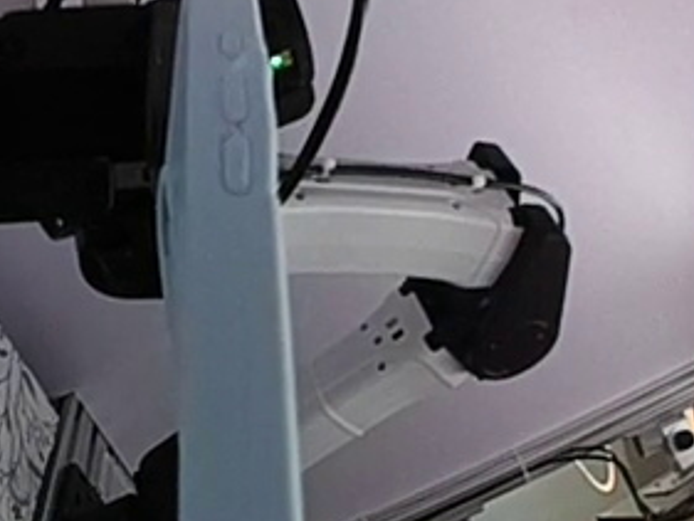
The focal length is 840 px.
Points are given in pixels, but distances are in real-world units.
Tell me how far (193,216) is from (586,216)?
78.1 cm

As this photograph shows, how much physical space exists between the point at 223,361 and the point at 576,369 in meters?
0.84

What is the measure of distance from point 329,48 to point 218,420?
0.68 m

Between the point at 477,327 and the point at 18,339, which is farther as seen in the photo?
the point at 18,339

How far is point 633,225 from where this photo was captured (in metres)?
0.84

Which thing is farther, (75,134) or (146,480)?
(146,480)

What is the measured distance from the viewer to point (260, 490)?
7.7 centimetres

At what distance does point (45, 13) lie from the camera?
240mm

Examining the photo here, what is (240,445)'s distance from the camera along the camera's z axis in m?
0.08

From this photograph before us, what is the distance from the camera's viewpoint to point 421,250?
45.6 cm

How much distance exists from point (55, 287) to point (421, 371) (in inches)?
15.21

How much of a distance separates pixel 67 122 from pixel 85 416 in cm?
59.0

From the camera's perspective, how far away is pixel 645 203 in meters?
0.84

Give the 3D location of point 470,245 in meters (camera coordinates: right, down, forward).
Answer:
(0.068, -0.009, 0.464)

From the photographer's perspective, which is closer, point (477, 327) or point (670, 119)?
point (477, 327)

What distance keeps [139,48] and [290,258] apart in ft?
0.65

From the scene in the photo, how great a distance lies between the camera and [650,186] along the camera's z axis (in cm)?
83.6

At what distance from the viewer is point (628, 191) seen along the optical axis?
83.3 cm

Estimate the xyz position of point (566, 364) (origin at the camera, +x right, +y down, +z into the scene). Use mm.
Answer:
(236, 106, 877)

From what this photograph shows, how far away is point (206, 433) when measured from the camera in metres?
0.08

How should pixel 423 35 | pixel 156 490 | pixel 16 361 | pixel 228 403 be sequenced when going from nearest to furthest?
pixel 228 403
pixel 156 490
pixel 16 361
pixel 423 35

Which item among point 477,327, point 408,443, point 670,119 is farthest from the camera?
point 408,443

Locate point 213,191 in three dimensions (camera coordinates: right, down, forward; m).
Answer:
(-0.015, -0.008, 0.097)
